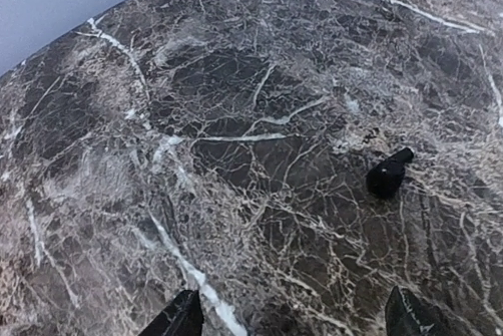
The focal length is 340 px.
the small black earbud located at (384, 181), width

Around 13 mm

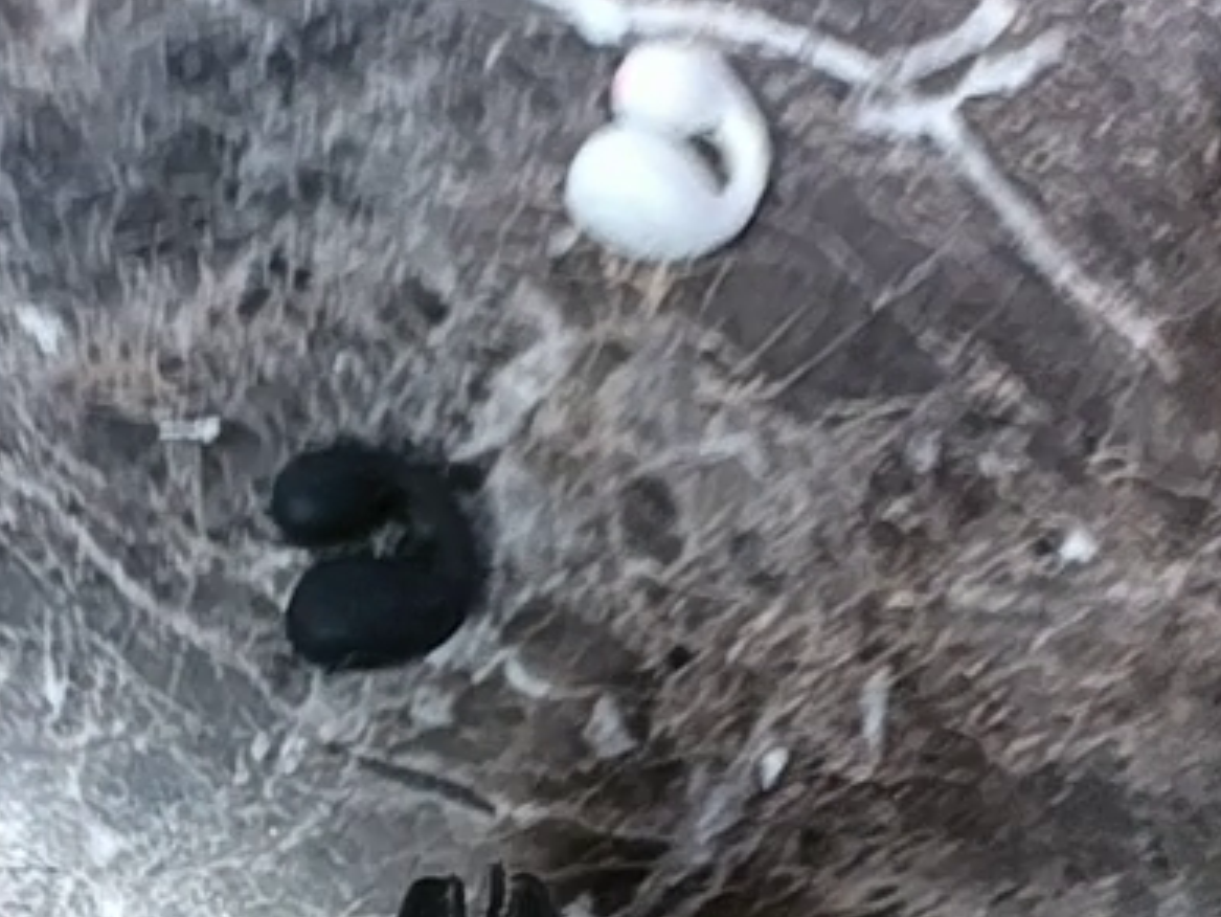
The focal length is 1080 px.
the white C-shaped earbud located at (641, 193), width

Around 20 mm

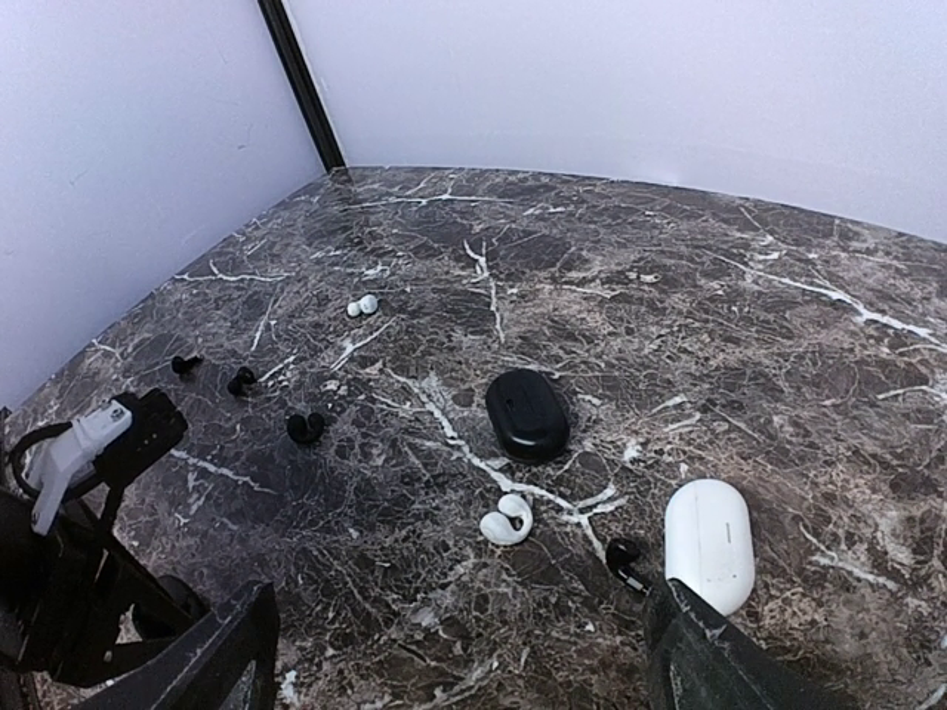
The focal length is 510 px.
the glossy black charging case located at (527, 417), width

Around 38 mm

